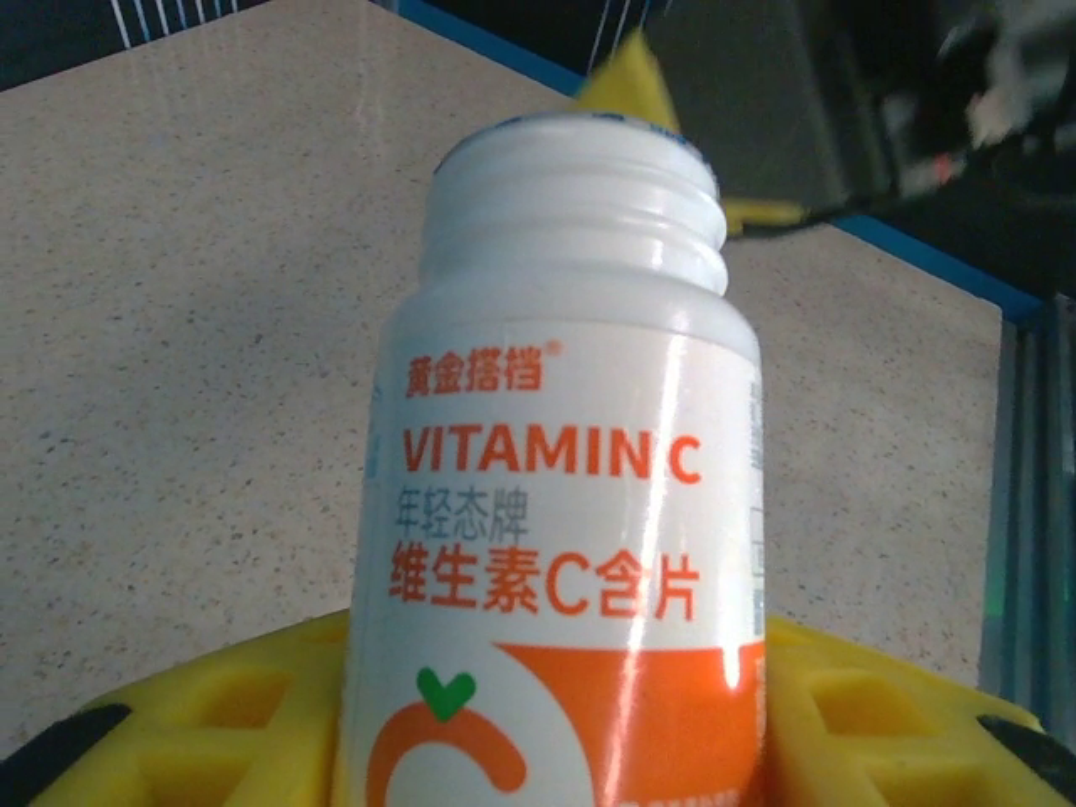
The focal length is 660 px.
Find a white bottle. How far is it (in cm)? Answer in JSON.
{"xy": [564, 505], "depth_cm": 5.3}
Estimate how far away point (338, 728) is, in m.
0.060
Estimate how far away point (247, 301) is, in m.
0.380
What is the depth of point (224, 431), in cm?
32.7
